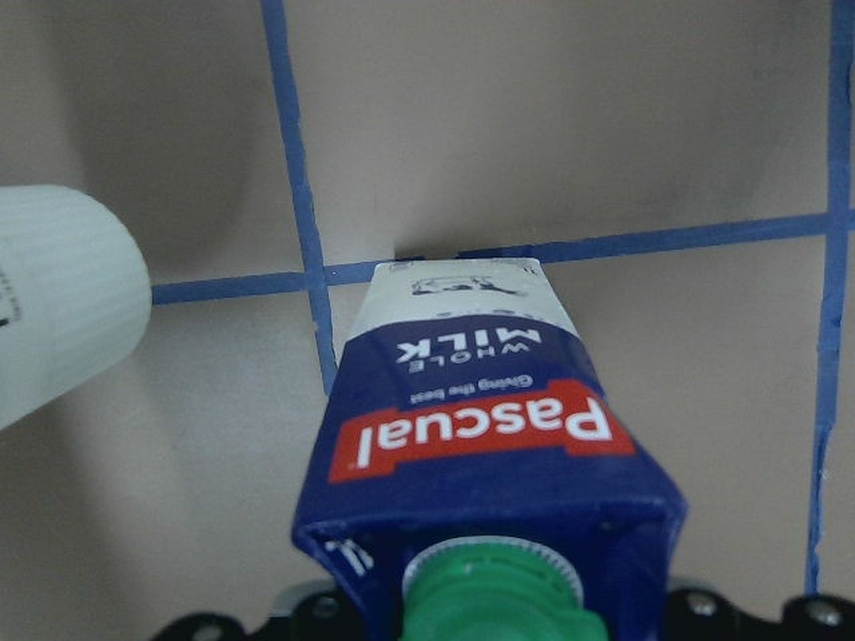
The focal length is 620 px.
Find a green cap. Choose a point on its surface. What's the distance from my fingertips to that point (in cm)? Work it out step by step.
Where the fingertips would meet: pixel (475, 544), depth ≈ 16.0 cm
Green cap: pixel (473, 588), depth ≈ 10.6 cm
Forward = object depth - fingertip depth = 10.6 - 16.0 = -5.4 cm
Right of the fingertips ≈ -0.4 cm
Down from the fingertips ≈ -1.2 cm
Distance = √(forward² + right² + down²) = √((-5.4)² + (-0.4)² + (-1.2)²) = 5.5 cm
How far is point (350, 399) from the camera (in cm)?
15.2
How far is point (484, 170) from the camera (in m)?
0.288
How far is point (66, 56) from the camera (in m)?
0.285
